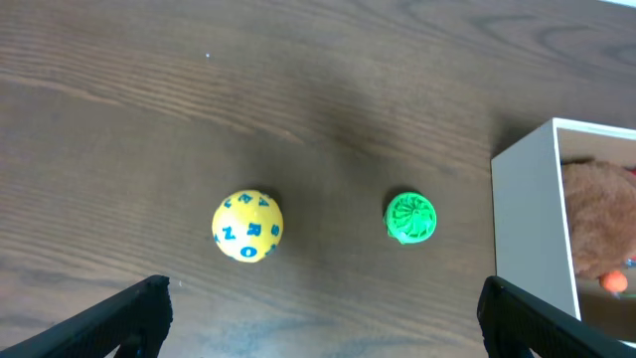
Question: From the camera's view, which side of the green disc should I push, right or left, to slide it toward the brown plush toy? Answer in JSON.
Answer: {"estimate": "left"}

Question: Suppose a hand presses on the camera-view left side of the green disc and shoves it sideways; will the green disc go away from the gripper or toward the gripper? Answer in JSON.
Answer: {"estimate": "away from the gripper"}

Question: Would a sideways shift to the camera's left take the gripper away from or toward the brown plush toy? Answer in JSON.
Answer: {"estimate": "away from"}

